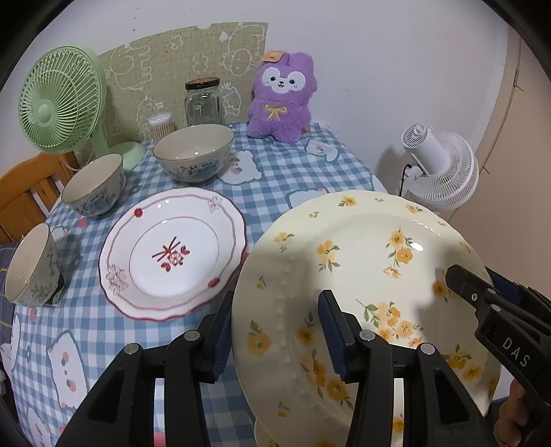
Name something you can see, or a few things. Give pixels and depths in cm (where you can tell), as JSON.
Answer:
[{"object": "blue checked tablecloth", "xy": [275, 179], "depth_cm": 33.0}, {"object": "glass jar", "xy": [203, 102]}, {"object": "green desk fan", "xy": [62, 100]}, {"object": "wooden chair", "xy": [24, 192]}, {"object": "swab holder", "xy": [159, 125], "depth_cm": 35.1}, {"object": "large bowl", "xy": [193, 151], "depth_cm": 31.4}]

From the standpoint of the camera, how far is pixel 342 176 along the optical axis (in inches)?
13.82

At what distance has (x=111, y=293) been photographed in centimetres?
15.7

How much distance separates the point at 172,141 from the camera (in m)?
0.291

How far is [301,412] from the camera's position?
70 millimetres

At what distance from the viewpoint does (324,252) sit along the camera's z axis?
14.0 centimetres

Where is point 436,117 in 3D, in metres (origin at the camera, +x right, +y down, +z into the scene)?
(0.600, -0.468, 0.529)

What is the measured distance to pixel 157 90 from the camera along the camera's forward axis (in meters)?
0.341

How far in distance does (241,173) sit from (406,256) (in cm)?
27.6

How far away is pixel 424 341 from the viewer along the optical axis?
4.39 inches

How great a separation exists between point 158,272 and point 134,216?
8.6cm

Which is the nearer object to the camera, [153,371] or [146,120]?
[153,371]

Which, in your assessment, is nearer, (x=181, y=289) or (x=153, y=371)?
(x=153, y=371)

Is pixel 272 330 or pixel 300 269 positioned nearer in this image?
pixel 272 330

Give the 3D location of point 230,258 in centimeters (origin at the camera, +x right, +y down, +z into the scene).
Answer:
(-4.4, 1.7, 19.7)

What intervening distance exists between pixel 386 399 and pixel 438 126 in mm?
938

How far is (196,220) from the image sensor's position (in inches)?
9.95

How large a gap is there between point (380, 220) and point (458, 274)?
78mm
